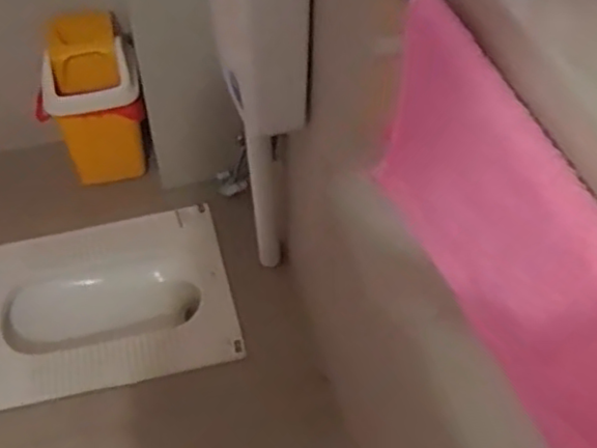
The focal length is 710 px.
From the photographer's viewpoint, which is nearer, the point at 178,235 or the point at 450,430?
the point at 450,430

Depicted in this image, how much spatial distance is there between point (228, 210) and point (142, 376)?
461 millimetres

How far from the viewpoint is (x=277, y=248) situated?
5.298 feet

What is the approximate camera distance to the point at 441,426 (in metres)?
1.351

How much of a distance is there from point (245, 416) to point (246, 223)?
1.537 ft

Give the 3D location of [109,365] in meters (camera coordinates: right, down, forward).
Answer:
(-0.402, 0.299, 1.483)

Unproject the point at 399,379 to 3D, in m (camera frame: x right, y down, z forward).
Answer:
(0.187, 0.294, 1.399)

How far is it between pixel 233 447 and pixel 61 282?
56.3 centimetres

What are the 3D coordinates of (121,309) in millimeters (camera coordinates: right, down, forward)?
(-410, 197, 1620)

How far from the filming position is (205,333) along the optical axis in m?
1.535

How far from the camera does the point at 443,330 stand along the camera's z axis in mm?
1398

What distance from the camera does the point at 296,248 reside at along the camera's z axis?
1565 mm

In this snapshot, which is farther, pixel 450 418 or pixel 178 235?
pixel 178 235

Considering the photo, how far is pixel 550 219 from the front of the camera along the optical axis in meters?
0.448

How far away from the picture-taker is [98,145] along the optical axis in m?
1.658

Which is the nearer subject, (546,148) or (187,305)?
(546,148)

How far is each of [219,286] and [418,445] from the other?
0.551 metres

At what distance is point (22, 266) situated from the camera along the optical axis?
1627mm

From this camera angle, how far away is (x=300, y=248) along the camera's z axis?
5.147ft

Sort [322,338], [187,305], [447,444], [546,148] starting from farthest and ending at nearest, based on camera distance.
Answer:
[187,305] → [322,338] → [447,444] → [546,148]

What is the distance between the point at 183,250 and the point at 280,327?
0.333m

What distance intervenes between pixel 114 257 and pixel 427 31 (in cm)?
127.0

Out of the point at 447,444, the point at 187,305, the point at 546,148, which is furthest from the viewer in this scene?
the point at 187,305
